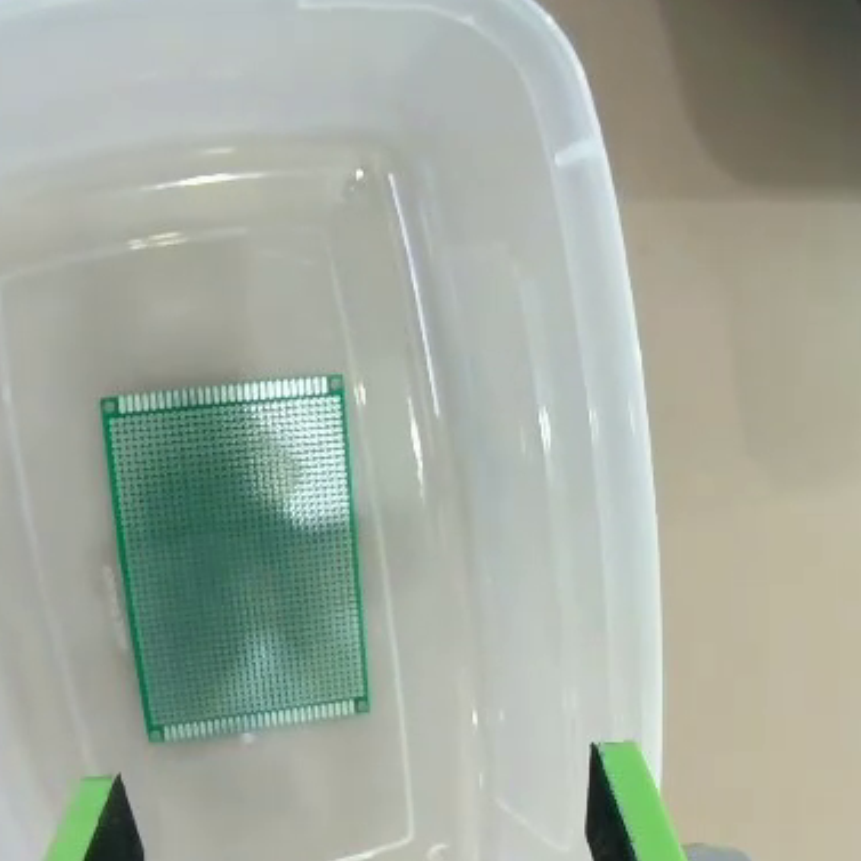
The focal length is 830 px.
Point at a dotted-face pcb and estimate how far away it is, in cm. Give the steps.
Location: (238, 556)
Edge pixels: (221, 386), (258, 729)
Apparent size = √((258 − 221)² + (729 − 386)²) = 345 px
Real size ≈ 12.1 cm
Depth = focal length × real size ÷ apparent size = 830 × 12.1 ÷ 345 = 29.1 cm
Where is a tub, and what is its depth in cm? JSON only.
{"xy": [615, 393], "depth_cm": 18.8}
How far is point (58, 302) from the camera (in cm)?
25.6
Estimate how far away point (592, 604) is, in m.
0.219
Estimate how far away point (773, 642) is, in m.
0.331
